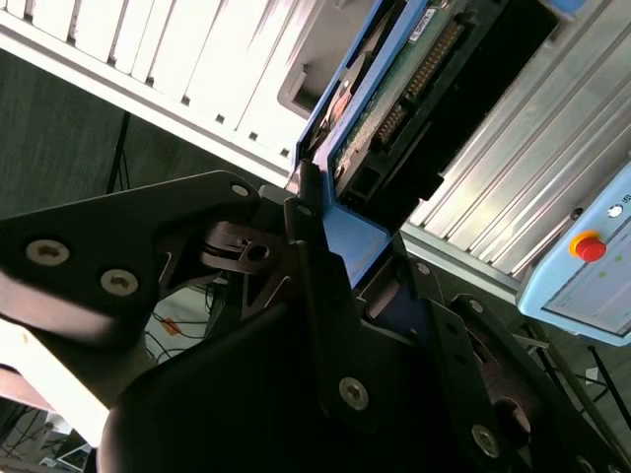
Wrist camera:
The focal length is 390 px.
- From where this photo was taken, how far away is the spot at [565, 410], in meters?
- approx. 0.095 m
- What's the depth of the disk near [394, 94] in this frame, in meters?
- approx. 0.123 m
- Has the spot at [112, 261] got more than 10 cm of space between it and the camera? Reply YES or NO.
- NO
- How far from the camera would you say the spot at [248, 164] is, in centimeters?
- approx. 45.3 cm
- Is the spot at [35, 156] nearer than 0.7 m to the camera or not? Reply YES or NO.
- NO
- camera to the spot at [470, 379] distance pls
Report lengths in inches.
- approx. 3.3 in
